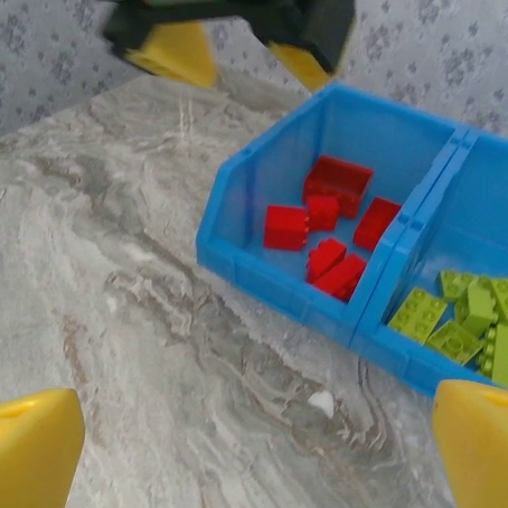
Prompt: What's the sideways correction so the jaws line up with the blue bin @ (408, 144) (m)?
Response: Right by 0.163 m.

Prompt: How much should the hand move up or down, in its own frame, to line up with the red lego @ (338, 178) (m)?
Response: Down by 0.079 m.

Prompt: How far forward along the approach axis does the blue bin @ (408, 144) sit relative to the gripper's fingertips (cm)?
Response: About 38.2 cm.

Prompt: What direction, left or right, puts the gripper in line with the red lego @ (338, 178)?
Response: Right.

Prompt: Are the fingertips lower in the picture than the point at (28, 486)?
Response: No.

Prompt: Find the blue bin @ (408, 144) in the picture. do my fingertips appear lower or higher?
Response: Lower.

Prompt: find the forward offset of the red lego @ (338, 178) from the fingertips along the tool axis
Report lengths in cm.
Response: About 41.7 cm.

